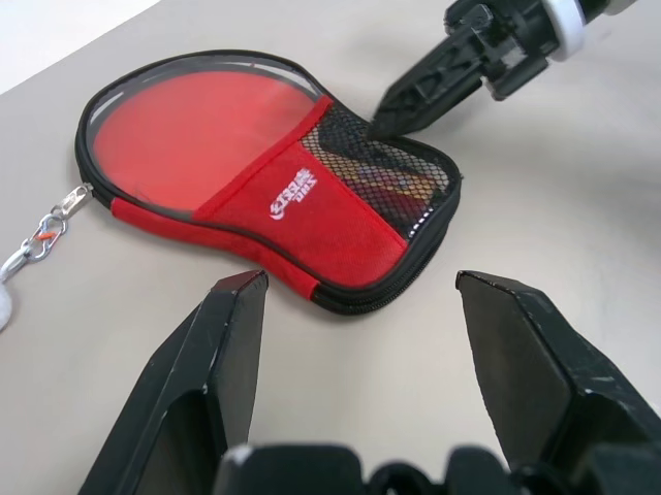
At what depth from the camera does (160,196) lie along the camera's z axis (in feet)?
0.80

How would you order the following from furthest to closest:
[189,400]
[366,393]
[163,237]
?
1. [163,237]
2. [366,393]
3. [189,400]

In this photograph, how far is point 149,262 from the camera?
8.91 inches

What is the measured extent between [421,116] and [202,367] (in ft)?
0.70

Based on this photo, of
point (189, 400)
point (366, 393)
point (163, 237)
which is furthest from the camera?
point (163, 237)

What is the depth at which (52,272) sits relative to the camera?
22.6cm

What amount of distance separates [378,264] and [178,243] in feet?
0.38

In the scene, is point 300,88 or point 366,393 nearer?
point 366,393

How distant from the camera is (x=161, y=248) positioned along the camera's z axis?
0.762 ft

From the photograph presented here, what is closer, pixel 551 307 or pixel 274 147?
pixel 551 307

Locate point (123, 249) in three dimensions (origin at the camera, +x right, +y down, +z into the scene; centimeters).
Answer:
(-11.8, -0.1, 23.2)

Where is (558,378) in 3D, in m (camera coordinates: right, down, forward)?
(0.035, 0.020, 0.063)

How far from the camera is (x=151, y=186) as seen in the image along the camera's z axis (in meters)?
0.25

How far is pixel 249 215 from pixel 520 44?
0.17 m

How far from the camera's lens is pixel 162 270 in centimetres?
22.3

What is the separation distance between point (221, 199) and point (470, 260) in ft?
0.48

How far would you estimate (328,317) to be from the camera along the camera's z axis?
0.21 metres

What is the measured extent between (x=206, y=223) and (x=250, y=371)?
0.16 metres

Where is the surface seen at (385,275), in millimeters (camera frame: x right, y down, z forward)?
(28, 13, 210)

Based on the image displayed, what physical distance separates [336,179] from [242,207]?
0.186 feet

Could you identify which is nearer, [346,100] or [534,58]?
[534,58]

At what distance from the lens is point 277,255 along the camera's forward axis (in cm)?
21.6

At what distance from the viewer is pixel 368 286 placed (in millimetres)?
206
